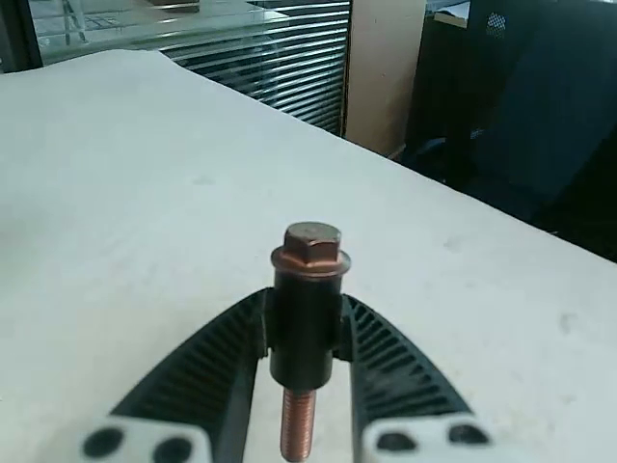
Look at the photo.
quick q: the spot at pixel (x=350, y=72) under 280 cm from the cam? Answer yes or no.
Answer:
yes
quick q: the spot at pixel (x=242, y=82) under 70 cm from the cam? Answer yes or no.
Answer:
no
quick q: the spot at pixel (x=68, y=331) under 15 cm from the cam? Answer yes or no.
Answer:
no
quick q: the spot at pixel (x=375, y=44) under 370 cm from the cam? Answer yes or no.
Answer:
yes
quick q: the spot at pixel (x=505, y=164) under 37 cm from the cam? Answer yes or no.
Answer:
no
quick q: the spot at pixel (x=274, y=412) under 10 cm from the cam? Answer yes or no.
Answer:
no
